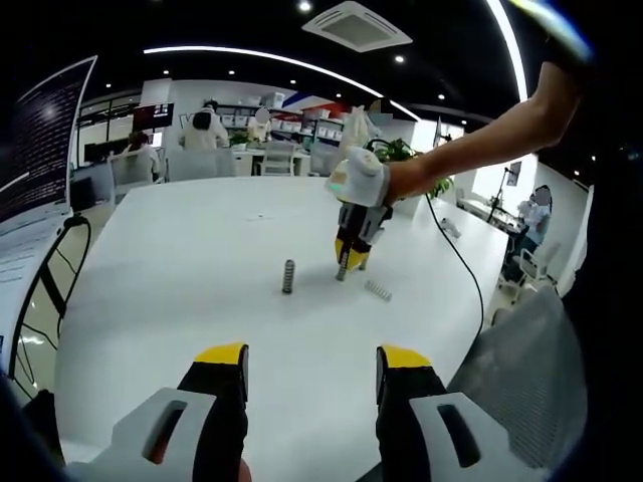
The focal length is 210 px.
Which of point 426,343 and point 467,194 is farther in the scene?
point 467,194

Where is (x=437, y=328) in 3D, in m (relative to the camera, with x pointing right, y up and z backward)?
(0.203, -0.132, -0.297)

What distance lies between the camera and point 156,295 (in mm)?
258

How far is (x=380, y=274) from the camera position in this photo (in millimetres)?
425

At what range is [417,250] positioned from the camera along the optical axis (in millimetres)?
568

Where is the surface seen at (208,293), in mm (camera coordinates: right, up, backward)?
(-166, -67, -293)

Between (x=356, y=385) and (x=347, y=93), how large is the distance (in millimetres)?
6759

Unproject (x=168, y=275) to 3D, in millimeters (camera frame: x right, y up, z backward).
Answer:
(-257, -44, -303)

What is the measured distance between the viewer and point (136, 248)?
1.130 ft

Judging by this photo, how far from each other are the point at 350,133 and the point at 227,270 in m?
1.59

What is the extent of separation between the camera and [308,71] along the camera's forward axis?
3.87 m

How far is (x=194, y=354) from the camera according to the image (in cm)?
19.8

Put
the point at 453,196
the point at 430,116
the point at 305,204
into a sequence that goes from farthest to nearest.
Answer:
1. the point at 430,116
2. the point at 453,196
3. the point at 305,204

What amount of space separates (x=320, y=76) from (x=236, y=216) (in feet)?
18.48

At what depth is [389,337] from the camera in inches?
10.85

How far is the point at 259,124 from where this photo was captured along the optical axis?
370.2cm

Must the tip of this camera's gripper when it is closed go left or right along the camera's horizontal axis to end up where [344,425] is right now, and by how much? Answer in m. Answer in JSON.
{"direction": "right", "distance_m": 0.025}

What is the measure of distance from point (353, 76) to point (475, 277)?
524.2 centimetres

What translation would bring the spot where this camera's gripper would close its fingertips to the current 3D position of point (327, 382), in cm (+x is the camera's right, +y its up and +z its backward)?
(0.9, -8.9, -9.0)

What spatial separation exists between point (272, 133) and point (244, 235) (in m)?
5.23

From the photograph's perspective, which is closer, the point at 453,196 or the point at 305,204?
the point at 305,204

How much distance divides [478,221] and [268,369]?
1.83 metres

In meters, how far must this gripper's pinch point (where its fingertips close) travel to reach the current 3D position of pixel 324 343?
0.15

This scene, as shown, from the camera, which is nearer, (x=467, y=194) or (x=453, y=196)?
(x=453, y=196)

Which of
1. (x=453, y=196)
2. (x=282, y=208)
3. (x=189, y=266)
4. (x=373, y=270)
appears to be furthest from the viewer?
(x=453, y=196)

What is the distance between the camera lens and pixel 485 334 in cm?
26.8

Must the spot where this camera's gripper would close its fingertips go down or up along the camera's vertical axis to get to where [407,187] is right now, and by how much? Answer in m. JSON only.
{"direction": "up", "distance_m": 0.149}
